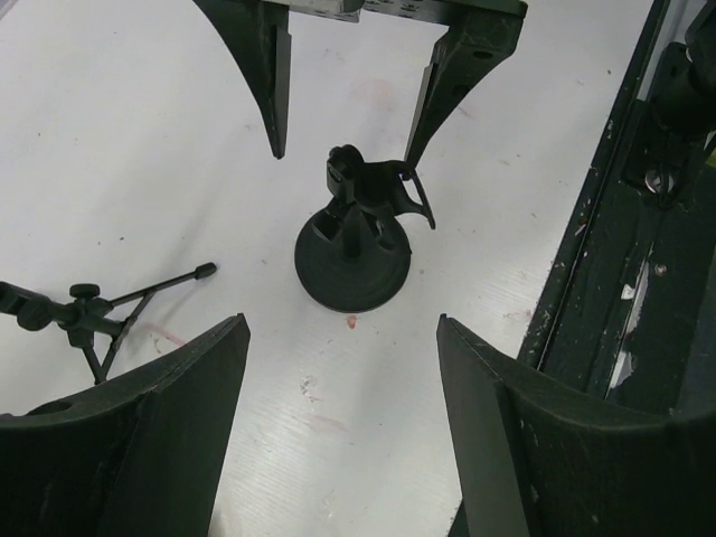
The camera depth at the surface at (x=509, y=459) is 80 millimetres.
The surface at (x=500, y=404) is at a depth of 84 millimetres.
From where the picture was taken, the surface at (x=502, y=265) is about 446 millimetres away.
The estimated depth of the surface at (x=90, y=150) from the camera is 480 millimetres.
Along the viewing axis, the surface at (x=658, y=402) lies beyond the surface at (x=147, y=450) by 326 millimetres.
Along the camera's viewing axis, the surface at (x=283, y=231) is 454 millimetres out.
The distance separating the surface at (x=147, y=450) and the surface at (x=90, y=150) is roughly 505 millimetres.
